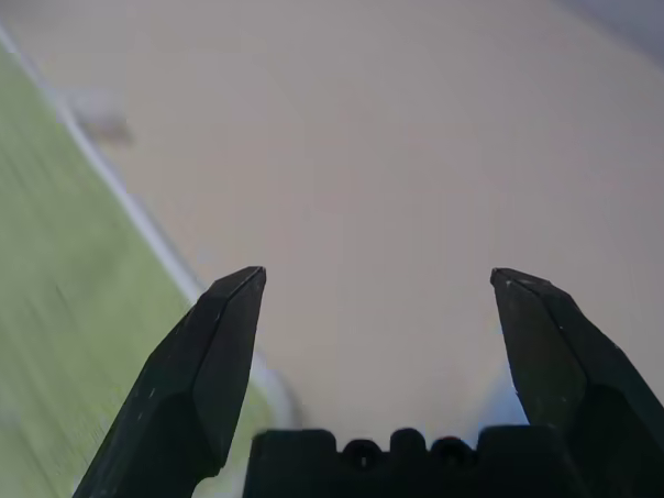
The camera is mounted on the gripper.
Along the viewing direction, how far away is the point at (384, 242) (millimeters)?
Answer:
roughly 313mm
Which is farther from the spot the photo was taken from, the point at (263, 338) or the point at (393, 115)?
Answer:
the point at (393, 115)
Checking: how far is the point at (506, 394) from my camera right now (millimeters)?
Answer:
roughly 224mm
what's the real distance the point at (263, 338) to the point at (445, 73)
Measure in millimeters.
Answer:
roughly 423mm
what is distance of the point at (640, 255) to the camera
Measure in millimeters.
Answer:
roughly 399mm
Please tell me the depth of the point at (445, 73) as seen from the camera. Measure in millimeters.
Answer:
roughly 522mm
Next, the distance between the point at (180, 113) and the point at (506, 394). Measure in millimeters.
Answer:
roughly 297mm
